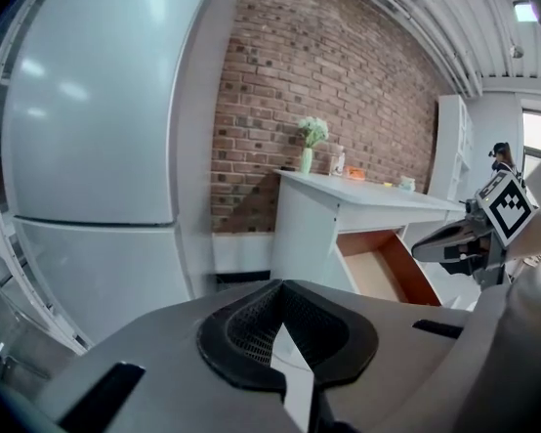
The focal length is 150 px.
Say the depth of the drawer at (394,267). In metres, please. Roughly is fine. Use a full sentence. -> The distance between the lens and the drawer at (394,267) is 0.40 m.
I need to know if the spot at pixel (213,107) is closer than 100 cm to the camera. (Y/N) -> Y.
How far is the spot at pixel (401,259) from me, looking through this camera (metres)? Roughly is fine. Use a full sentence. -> The spot at pixel (401,259) is at a depth of 0.38 m.
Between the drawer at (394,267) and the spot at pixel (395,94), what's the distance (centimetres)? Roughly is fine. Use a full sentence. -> The vector from the drawer at (394,267) to the spot at pixel (395,94) has a length of 133 cm.
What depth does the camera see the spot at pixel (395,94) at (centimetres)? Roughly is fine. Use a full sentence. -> From the lens, the spot at pixel (395,94) is about 73 cm away.
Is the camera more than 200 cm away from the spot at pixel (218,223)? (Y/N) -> N.
